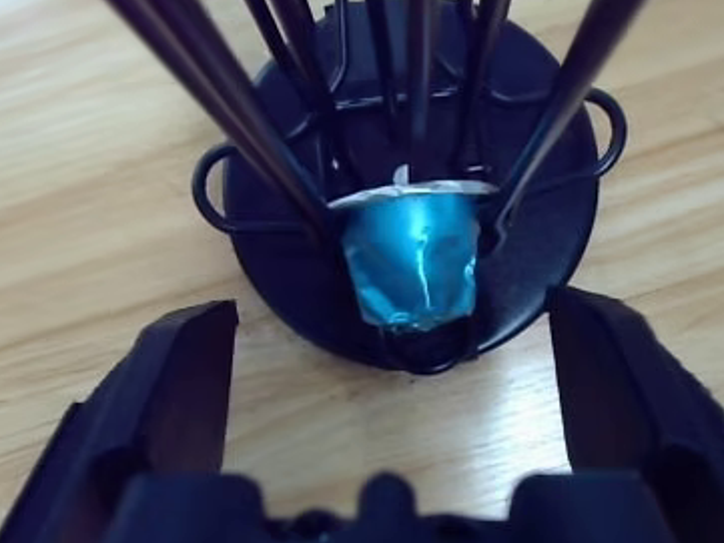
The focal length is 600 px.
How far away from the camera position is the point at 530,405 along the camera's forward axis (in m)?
0.174

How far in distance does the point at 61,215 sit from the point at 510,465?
160 millimetres

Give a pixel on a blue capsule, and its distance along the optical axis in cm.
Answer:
(412,259), 11.1 cm

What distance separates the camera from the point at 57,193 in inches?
7.71

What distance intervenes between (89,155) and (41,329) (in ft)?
0.188

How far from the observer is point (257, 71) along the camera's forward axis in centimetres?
19.5

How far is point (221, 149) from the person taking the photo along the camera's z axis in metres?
0.167

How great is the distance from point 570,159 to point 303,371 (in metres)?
0.101

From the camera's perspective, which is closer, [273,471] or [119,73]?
[273,471]

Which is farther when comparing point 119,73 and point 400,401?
point 119,73

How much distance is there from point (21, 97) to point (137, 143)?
0.137 feet

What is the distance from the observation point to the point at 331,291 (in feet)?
0.579

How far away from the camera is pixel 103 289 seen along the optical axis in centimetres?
19.0

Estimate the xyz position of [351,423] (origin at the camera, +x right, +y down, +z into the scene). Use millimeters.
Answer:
(-3, 47, 178)

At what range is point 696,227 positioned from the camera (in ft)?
0.580

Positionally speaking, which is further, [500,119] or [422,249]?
[500,119]

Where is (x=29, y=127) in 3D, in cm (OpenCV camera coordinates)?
(-10.6, -4.6, 19.9)

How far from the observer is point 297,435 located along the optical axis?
17.9 centimetres
